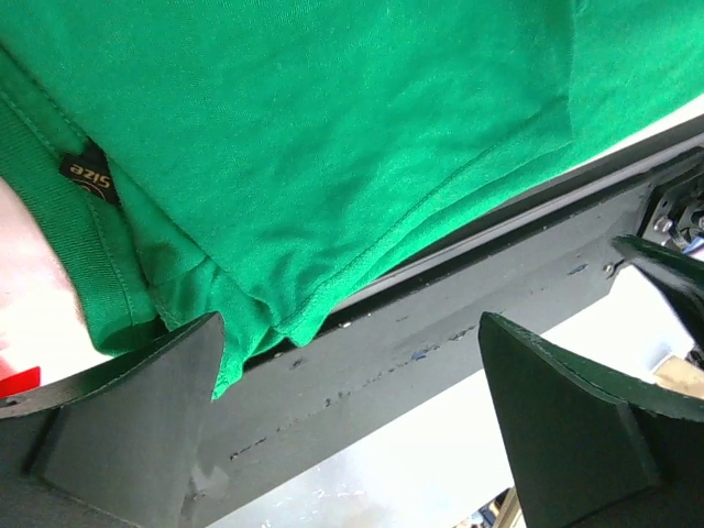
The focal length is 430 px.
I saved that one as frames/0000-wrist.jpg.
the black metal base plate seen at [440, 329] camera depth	29.0 centimeters.
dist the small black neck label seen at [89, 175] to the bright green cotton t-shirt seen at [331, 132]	8.3 centimeters.
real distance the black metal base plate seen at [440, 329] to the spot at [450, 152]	13.0 centimeters.
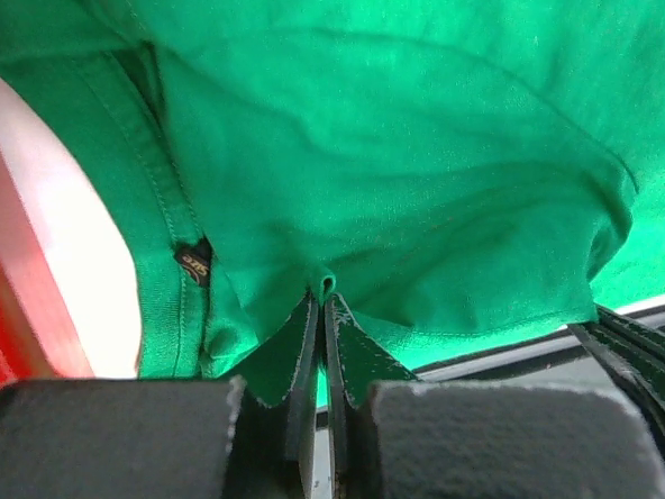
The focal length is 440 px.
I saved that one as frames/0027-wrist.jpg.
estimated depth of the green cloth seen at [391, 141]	15.5 centimeters.
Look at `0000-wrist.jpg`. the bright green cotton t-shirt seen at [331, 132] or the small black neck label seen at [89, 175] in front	The small black neck label.
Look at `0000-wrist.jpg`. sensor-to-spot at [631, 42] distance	21.7 centimeters.
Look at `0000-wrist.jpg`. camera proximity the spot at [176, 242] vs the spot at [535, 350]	The spot at [535, 350].
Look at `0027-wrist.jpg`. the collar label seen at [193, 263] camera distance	14.3 centimeters.
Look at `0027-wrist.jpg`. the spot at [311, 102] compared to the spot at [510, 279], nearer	The spot at [311, 102].
